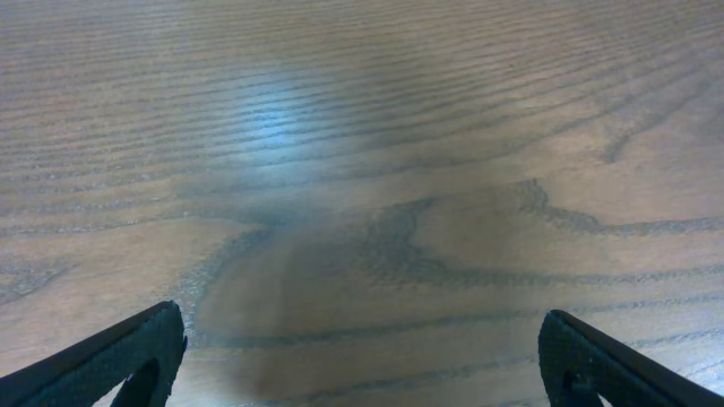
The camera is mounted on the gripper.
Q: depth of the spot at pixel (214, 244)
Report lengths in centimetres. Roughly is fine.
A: 16 cm
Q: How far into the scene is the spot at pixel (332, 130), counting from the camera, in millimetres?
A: 183 mm
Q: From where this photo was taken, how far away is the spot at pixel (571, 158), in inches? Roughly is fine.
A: 7 in
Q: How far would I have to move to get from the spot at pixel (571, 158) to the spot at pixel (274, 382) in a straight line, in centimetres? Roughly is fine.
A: 18 cm
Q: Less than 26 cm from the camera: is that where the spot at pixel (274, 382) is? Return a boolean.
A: True
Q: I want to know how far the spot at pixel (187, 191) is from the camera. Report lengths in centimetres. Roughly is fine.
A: 16 cm
